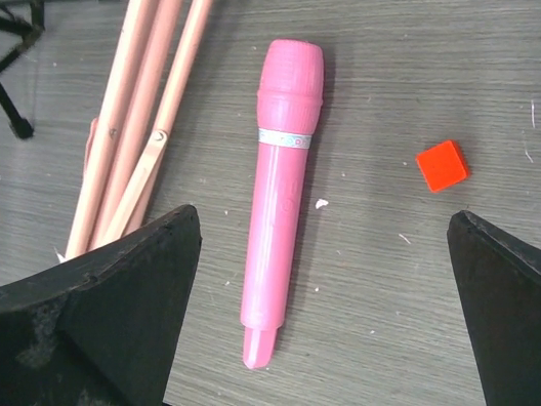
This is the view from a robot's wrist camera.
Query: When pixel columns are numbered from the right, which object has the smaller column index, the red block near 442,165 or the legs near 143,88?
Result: The red block.
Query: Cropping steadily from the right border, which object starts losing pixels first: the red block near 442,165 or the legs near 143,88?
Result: The red block.
